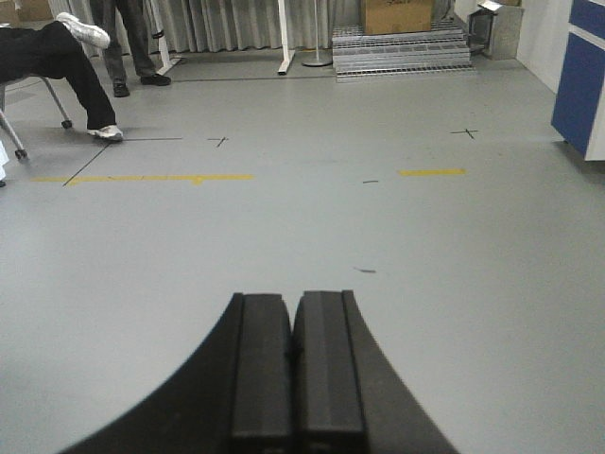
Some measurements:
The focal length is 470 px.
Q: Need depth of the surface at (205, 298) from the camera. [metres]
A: Approx. 1.482 metres.
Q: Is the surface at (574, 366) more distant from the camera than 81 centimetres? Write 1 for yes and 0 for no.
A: 1
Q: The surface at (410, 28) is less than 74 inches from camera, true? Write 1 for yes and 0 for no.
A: 0
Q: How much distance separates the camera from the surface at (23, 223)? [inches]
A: Approx. 77.9 inches.
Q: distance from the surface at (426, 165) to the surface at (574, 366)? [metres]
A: Approx. 1.147 metres.
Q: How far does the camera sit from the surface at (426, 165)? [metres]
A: Approx. 2.151 metres.
